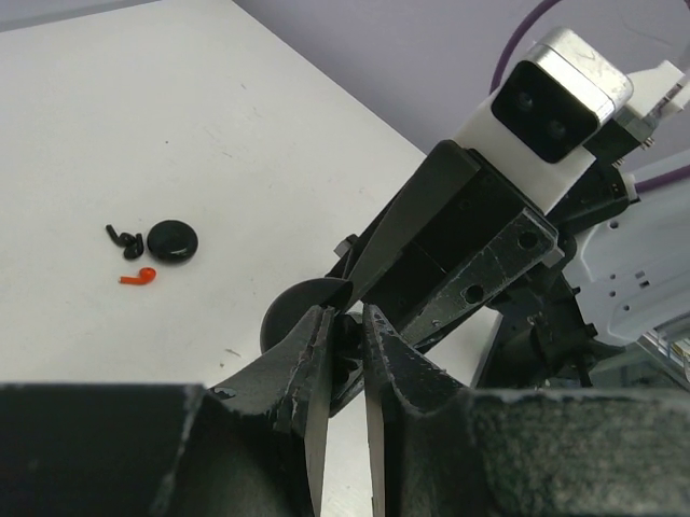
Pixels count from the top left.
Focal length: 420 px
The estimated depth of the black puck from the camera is 43 centimetres.
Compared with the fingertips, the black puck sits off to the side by 18 centimetres to the left.
